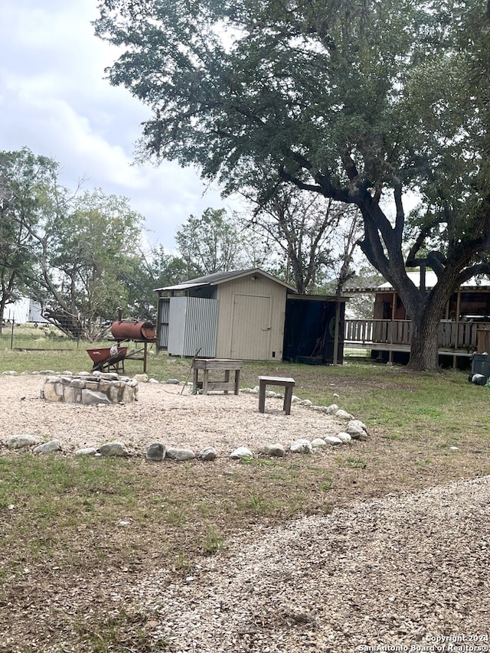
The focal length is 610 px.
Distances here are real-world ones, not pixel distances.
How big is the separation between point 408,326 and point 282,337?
5.40 metres

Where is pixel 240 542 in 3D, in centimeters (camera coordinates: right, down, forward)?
(-2, 122, 345)

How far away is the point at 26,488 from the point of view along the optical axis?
4234mm

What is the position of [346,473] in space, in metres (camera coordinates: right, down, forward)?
(0.86, 1.24, 5.16)

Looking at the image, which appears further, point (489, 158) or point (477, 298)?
point (477, 298)

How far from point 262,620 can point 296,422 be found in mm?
5036

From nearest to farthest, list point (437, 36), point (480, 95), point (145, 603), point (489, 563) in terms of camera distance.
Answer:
1. point (145, 603)
2. point (489, 563)
3. point (480, 95)
4. point (437, 36)

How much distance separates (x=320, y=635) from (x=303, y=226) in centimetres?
2726

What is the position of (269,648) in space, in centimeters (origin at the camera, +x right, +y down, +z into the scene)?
(10, 126, 239)

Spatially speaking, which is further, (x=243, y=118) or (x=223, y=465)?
(x=243, y=118)

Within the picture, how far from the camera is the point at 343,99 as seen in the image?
1408cm

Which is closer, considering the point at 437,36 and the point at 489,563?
the point at 489,563

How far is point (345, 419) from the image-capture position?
8031 millimetres

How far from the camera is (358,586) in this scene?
291 cm

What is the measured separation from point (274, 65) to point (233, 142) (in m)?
2.38

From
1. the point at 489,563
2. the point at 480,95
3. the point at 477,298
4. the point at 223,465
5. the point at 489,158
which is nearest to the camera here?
the point at 489,563

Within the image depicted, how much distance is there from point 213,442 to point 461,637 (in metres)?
3.73

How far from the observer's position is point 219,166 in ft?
57.4

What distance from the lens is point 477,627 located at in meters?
2.58

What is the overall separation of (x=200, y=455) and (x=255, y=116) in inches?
498

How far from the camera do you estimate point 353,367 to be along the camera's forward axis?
63.2ft

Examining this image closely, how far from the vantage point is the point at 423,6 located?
14.2 m

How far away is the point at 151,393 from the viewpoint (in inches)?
369
